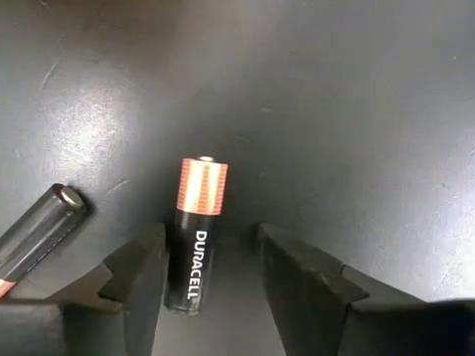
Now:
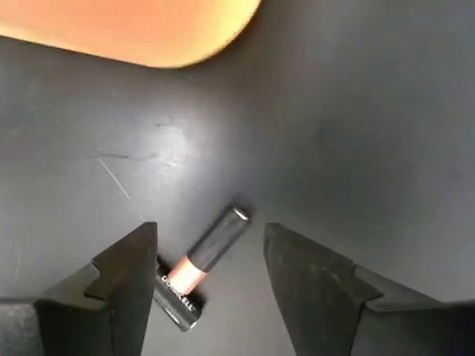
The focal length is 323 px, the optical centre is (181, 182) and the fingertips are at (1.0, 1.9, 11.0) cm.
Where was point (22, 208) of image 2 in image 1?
out of view
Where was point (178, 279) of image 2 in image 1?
out of view
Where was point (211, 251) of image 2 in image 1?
[21, 250]
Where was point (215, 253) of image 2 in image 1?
[28, 254]
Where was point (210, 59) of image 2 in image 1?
out of view
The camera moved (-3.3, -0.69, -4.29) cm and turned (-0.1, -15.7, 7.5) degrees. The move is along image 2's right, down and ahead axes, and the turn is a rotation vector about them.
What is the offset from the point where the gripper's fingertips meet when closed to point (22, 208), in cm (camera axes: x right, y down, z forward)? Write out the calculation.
Match in image 1: out of view, so can't triangulate
Depth by eye ≈ 19.6 cm
Right of the camera = (x − centre x) × depth / focal length = (22 − 181) × 19.6 / 323 = -9.6 cm
Down from the camera = (y − centre y) × depth / focal length = (208 − 182) × 19.6 / 323 = 1.6 cm
From the fingertips = (right, down, depth) − fingertips = (-9.6, 1.6, 19.6) − (1.0, 1.9, 11.0) = (-10.6, -0.3, 8.6) cm
Between the fingers? no
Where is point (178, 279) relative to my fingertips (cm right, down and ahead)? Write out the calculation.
Match in image 1: out of view, so can't triangulate
Depth by eye ≈ 16.1 cm
Right of the camera = (x − centre x) × depth / focal length = (178 − 181) × 16.1 / 323 = -0.1 cm
Down from the camera = (y − centre y) × depth / focal length = (279 − 182) × 16.1 / 323 = 4.8 cm
From the fingertips = (right, down, depth) − fingertips = (-0.1, 4.8, 16.1) − (1.0, 1.9, 11.0) = (-1.1, 2.9, 5.1) cm
Between the fingers? no
